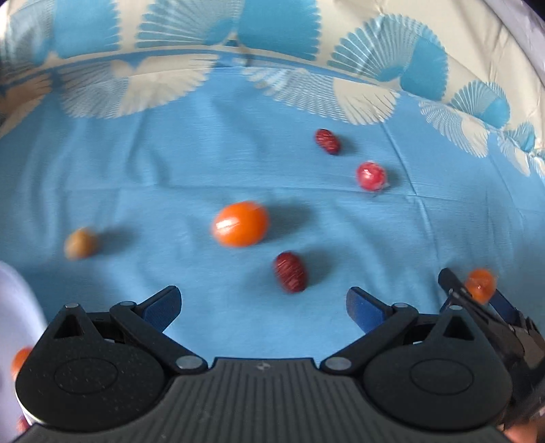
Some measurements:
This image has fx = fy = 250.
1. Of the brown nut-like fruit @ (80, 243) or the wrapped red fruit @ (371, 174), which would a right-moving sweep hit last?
The wrapped red fruit
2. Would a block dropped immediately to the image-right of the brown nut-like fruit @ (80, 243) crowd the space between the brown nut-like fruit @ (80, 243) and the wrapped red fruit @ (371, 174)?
Yes
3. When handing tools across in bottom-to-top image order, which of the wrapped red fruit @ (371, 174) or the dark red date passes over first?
The dark red date
